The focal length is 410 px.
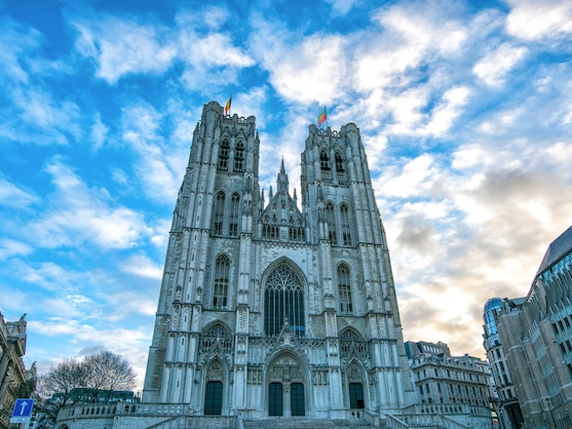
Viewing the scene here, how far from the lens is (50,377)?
40393 millimetres

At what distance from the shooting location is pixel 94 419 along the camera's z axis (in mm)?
23701

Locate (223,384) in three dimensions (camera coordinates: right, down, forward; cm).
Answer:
(-459, 1247, 3030)

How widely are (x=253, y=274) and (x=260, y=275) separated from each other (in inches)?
27.2

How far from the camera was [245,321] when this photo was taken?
1248 inches

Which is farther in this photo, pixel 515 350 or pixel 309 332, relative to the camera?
pixel 515 350

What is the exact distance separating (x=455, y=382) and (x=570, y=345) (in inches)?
975

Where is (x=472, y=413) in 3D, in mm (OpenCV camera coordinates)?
(12573, 13368, 27352)

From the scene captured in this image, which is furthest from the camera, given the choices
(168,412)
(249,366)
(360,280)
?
(360,280)

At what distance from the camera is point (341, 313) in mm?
35543

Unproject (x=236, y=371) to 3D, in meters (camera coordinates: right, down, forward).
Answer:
(-3.54, 11.24, 29.64)

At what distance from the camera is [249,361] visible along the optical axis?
3088cm

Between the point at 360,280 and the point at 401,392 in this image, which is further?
the point at 360,280

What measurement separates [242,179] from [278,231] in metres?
7.06

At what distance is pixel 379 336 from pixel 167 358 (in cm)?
1641

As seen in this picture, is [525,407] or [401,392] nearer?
[401,392]

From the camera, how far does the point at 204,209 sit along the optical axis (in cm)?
3711

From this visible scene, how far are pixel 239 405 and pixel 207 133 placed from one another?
26152 mm

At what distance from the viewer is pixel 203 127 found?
4333 cm

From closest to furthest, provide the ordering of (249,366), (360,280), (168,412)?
1. (168,412)
2. (249,366)
3. (360,280)

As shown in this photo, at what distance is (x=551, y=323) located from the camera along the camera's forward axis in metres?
34.4

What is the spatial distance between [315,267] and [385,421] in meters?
14.4

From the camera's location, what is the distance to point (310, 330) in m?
33.7
